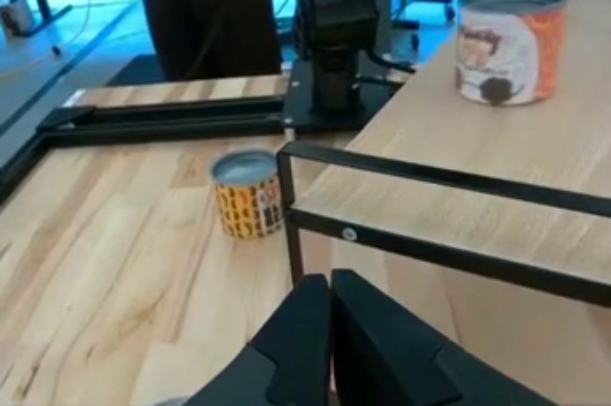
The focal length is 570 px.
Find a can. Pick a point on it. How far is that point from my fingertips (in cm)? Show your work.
Where the fingertips would meet: at (325, 296), depth ≈ 11.0 cm
Can: at (511, 23), depth ≈ 32.5 cm
Ahead = object depth - fingertip depth = 32.5 - 11.0 = 21.5 cm
Right of the fingertips ≈ 12.6 cm
Down from the fingertips ≈ -11.8 cm
Total distance = √(ahead² + right² + down²) = √(21.5² + 12.6² + (-11.8)²) = 27.6 cm
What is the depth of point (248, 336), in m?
0.41
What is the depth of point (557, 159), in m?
0.30
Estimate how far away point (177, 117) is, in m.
0.71
